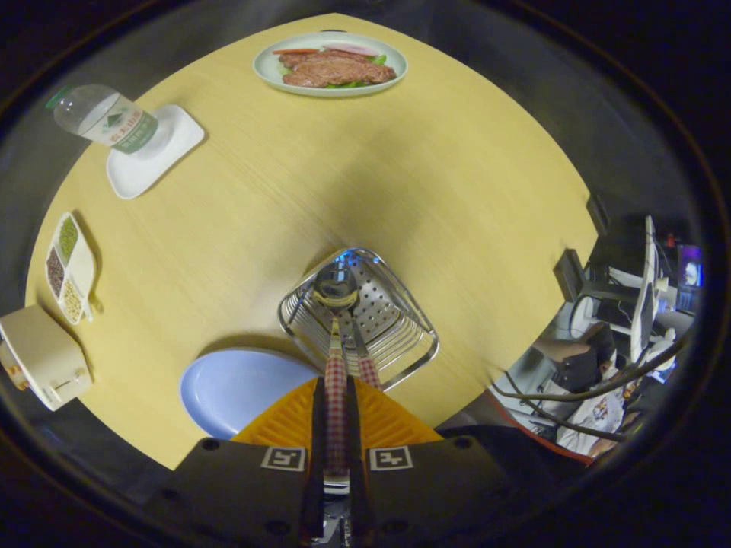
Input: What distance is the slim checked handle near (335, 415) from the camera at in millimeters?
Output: The distance from the camera to the slim checked handle near (335, 415) is 96 millimeters.
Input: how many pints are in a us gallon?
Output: there are 8 us pints in a us gallon.
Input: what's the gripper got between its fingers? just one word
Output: spoon
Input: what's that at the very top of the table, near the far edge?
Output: it's an oval plate with cooked meat and some greens on it.
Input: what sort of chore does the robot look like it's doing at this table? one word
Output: tidying
